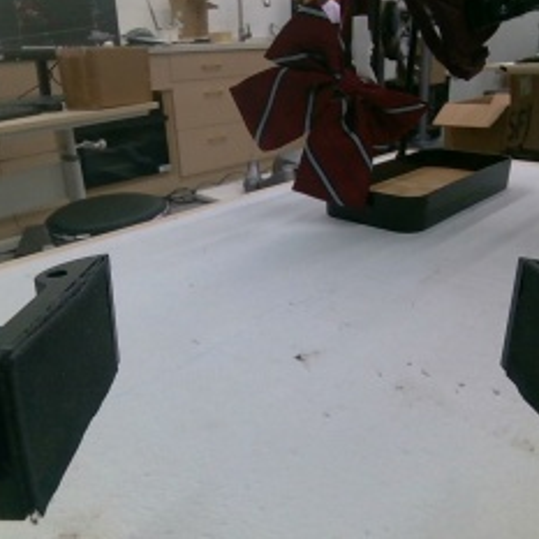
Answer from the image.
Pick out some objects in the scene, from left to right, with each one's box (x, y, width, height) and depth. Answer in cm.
- black round stool: [44, 192, 125, 53]; 125.9 cm
- cardboard box: [58, 46, 95, 63]; 151.7 cm
- wooden drawer cabinet: [150, 46, 125, 134]; 304.8 cm
- dark red bow: [231, 7, 197, 199]; 39.2 cm
- cardboard box: [326, 150, 185, 84]; 48.6 cm

